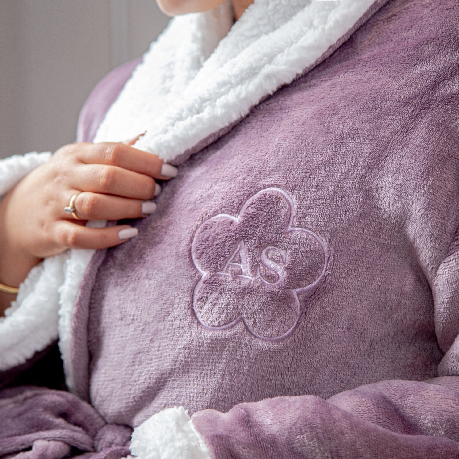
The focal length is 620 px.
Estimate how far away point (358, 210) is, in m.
0.487
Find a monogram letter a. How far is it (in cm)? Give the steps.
Pixel: (238, 262)
Endpoints: (234, 274), (243, 241)
Apparent span = √((243 - 234)² + (274 - 241)²) = 34 px
Physical span ≈ 2.7 cm
Distance from the camera = focal length · physical span / apparent span = 620 · 2.7 / 34 = 49.2 cm
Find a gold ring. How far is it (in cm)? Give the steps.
Pixel: (72, 206)
Endpoints: (71, 215), (75, 194)
Apparent span = √((75 - 71)² + (215 - 194)²) = 21 px
Physical span ≈ 1.9 cm
Distance from the camera = focal length · physical span / apparent span = 620 · 1.9 / 21 = 56.1 cm
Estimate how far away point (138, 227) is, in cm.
55.5
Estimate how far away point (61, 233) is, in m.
0.548
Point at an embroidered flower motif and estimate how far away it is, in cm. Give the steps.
Pixel: (256, 267)
Endpoints: (226, 328), (288, 194)
Apparent span = √((288 - 226)² + (328 - 194)²) = 148 px
Physical span ≈ 11.7 cm
Distance from the camera = focal length · physical span / apparent span = 620 · 11.7 / 148 = 49.0 cm
